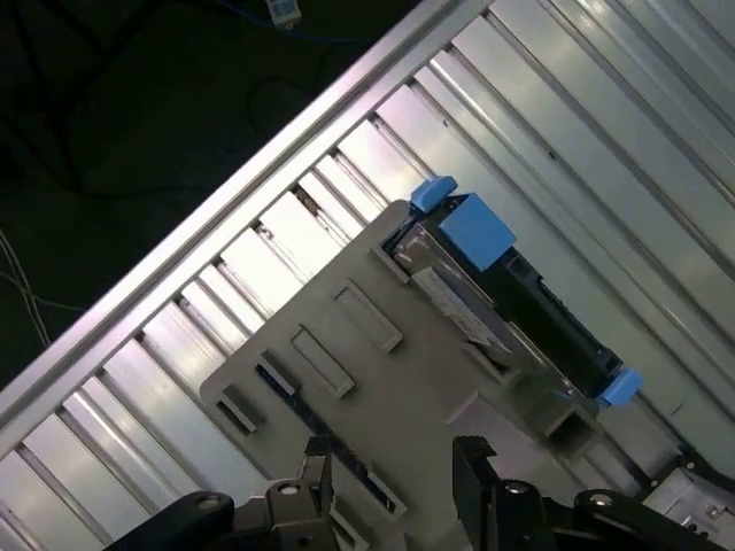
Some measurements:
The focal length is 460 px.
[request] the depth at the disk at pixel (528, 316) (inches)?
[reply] 7.3in or so.
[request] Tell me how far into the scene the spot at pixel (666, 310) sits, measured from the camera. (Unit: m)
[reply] About 0.341m from the camera.
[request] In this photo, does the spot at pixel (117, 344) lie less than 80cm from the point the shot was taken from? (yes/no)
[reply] yes
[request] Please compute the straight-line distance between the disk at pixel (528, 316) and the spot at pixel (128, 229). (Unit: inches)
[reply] About 47.0in apart.
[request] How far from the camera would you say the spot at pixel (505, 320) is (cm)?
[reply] Close to 18.8cm.
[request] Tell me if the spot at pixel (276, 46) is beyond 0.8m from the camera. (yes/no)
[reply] yes
